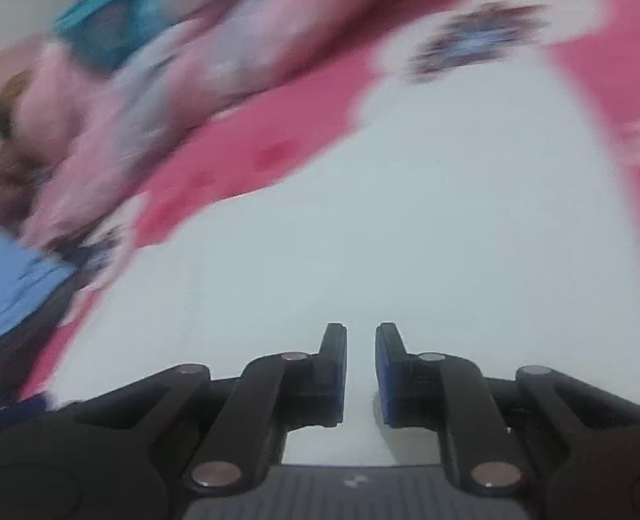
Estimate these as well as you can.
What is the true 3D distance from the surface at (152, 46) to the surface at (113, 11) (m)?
approx 0.140 m

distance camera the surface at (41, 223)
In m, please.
Depth: 0.791 m.

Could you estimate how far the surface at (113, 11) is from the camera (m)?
0.815 m or so.

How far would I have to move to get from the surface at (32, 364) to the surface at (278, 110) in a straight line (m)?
About 0.490 m.

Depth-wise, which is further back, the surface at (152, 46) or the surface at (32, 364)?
The surface at (152, 46) sits farther back.

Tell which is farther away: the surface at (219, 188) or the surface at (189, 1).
The surface at (189, 1).

